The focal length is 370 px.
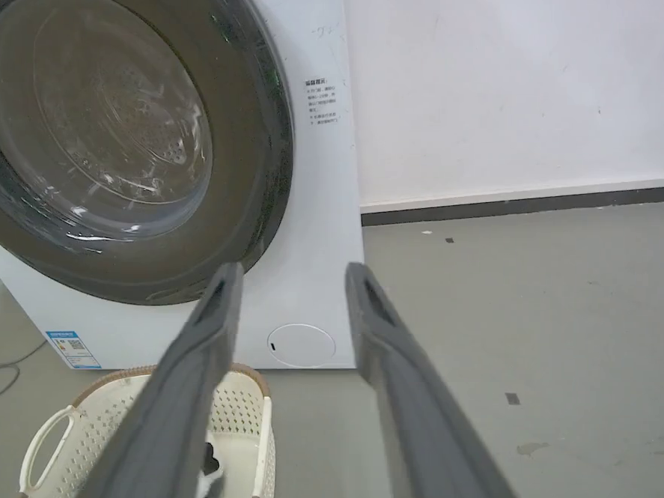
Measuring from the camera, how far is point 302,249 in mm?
496

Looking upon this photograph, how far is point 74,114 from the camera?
0.444 m

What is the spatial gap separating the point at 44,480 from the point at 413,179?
93.3 cm

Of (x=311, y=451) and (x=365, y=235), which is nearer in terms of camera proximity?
(x=311, y=451)

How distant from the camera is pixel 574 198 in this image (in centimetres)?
99.1

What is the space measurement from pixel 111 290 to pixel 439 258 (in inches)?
27.89

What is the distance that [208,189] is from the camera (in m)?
0.453

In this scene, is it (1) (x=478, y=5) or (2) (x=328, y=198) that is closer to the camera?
(2) (x=328, y=198)

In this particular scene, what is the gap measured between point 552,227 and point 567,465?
61.3 cm

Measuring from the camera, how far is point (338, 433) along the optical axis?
0.572 meters

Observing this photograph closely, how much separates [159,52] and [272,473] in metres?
0.510

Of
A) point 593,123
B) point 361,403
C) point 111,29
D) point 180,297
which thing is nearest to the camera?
point 111,29

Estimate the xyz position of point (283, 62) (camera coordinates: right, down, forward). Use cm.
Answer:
(-4.9, -18.7, 36.6)

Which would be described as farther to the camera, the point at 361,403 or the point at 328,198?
the point at 361,403

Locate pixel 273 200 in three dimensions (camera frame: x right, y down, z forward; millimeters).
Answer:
(-67, -56, 417)

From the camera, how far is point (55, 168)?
18.86 inches

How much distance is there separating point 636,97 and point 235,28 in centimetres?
93.8

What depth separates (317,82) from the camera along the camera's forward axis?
376mm

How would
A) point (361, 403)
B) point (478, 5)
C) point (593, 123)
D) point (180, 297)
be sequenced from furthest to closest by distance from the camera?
point (593, 123)
point (478, 5)
point (361, 403)
point (180, 297)

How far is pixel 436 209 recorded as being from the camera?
1.020 metres

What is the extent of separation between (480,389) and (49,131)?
752 millimetres

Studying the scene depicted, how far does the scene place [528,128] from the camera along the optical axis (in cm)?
90.5

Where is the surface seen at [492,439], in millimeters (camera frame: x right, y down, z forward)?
(232, 276, 551)
